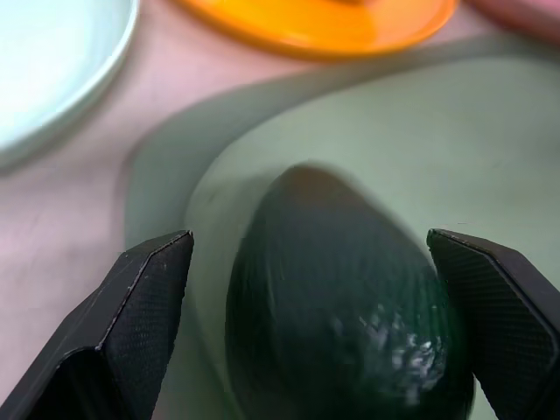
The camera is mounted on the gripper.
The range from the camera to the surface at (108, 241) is 118 mm.
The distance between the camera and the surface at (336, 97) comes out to 173 mm.
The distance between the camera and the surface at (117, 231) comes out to 120 mm.
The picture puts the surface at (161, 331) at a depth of 76 mm.
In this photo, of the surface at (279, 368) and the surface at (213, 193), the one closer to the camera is the surface at (279, 368).
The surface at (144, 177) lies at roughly 131 mm from the camera.
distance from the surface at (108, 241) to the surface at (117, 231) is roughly 5 mm
